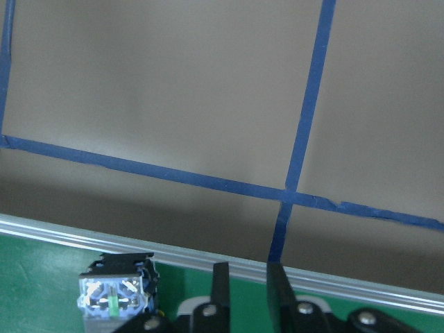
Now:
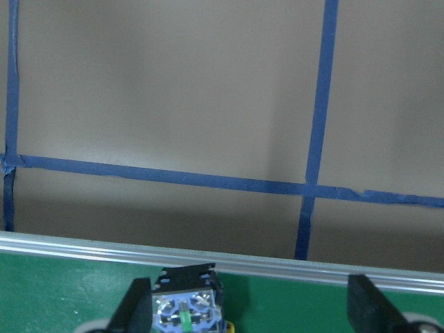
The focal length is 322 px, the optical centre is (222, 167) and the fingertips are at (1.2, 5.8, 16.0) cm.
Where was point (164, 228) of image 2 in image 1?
[141, 221]
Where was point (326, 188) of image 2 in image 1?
[304, 196]
